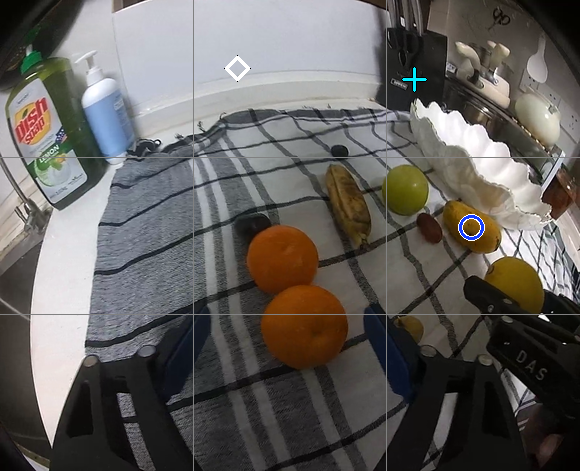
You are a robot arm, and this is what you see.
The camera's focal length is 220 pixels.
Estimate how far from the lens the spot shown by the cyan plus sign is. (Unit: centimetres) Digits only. 30.1
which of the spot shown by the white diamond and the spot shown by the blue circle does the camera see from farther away spot shown by the white diamond
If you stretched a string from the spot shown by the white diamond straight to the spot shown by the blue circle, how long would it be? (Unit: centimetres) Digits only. 40.6
